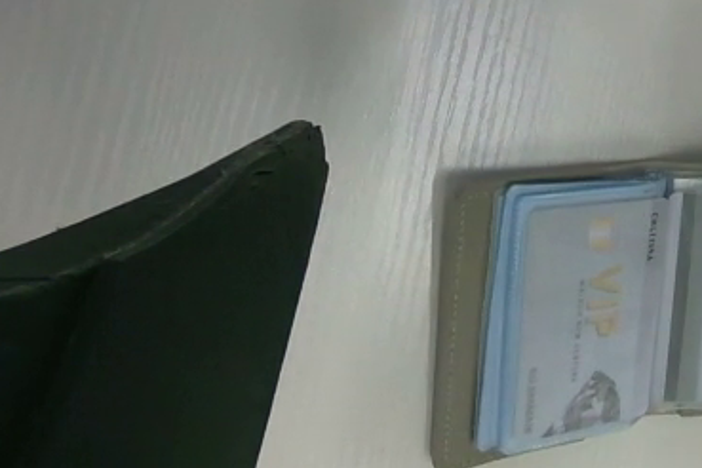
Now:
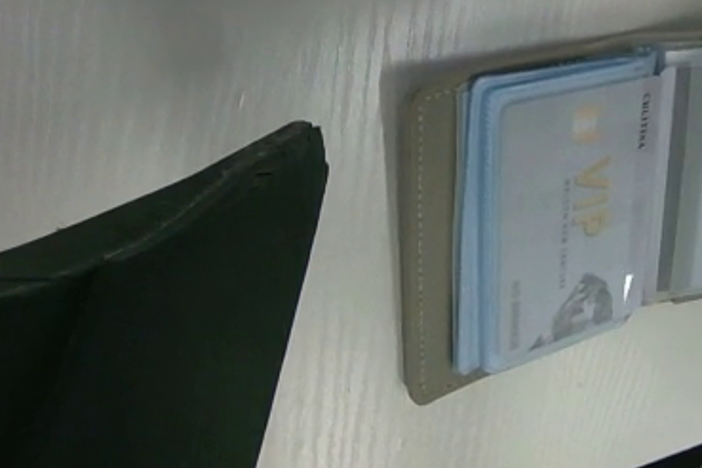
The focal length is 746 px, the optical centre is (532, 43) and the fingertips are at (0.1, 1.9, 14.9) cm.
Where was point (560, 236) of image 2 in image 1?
[574, 332]
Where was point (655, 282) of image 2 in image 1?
[662, 391]
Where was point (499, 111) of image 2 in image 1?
[527, 214]
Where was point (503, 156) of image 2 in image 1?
[528, 253]
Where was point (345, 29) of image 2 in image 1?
[410, 136]
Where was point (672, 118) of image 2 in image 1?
[679, 240]
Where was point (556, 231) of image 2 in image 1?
[571, 326]
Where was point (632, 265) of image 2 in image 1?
[640, 369]
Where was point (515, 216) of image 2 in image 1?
[536, 308]
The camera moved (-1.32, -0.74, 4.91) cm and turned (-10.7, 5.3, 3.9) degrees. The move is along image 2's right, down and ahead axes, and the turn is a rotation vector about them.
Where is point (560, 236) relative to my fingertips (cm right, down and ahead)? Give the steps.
In image 1: (574, 332)
Lens distortion: small
Corrected for the turn = (574, 332) rotated by (10.7, -5.3, -3.9) degrees = (518, 180)
Parallax in y = 180 - 236 = -56 px
Pixels from centre = 180 - 43 = 137 px
Depth = (focal length * move down - pixels from centre * move ahead) / parallax = (746 * (-0.74) - 137 * 4.91) / (-56) = (-552.04 - 672.67) / (-56) = -1224.71 / (-56) = 21.9 cm
Right of the camera = (x - centre x) * depth / focal length = (560 - 532) * 21.9 / 746 = 0.8 cm
Down from the camera = (y - centre y) * depth / focal length = (236 - 43) * 21.9 / 746 = 5.7 cm
Offset = (right, down, depth) - fingertips = (0.8, 5.7, 21.9) - (0.1, 1.9, 14.9) = (0.7, 3.8, 7.0) cm
Would the fingertips close on that exact spot? no
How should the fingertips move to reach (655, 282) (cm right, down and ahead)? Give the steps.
In image 1: (662, 391)
Lens distortion: small
Corrected for the turn = (662, 391) rotated by (10.7, -5.3, -3.9) degrees = (603, 224)
Parallax in y = 224 - 282 = -58 px
Pixels from centre = 224 - 43 = 181 px
Depth = (focal length * move down - pixels from centre * move ahead) / parallax = (746 * (-0.74) - 181 * 4.91) / (-58) = (-552.04 - 888.71) / (-58) = -1440.75 / (-58) = 24.8 cm
Right of the camera = (x - centre x) * depth / focal length = (655 - 532) * 24.8 / 746 = 4.1 cm
Down from the camera = (y - centre y) * depth / focal length = (282 - 43) * 24.8 / 746 = 7.9 cm
Offset = (right, down, depth) - fingertips = (4.1, 7.9, 24.8) - (0.1, 1.9, 14.9) = (4.0, 6.0, 9.9) cm
Would the fingertips close on that exact spot? no
